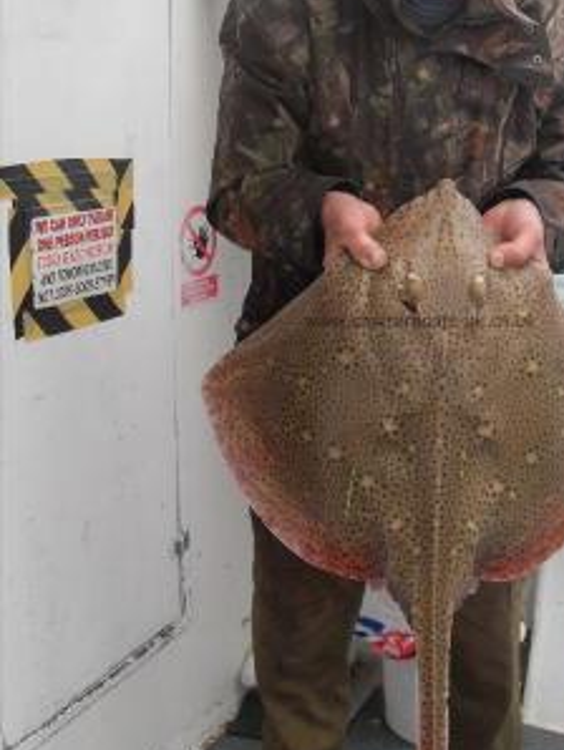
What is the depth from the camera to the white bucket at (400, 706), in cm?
379.3
